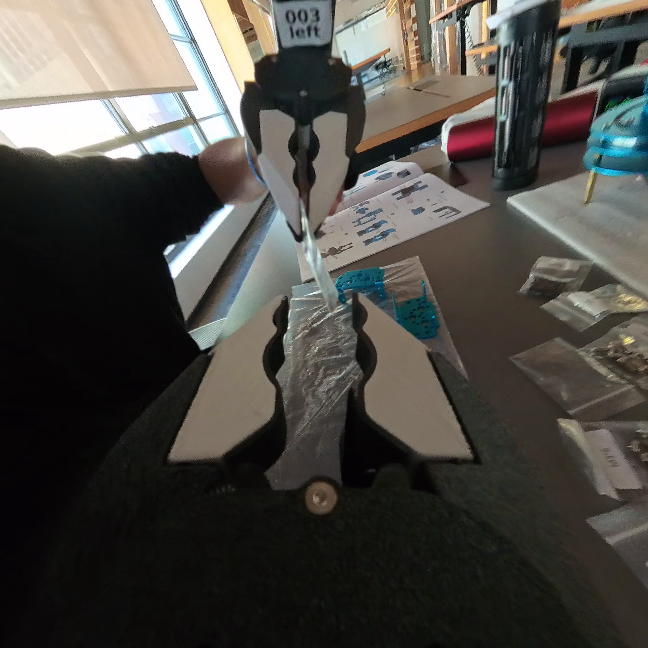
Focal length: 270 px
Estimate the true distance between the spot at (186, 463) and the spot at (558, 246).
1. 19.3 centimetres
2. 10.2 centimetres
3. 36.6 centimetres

3

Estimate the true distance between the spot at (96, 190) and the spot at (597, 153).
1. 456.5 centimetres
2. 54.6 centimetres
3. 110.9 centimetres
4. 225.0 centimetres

2

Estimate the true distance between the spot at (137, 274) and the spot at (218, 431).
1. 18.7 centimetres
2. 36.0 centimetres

2

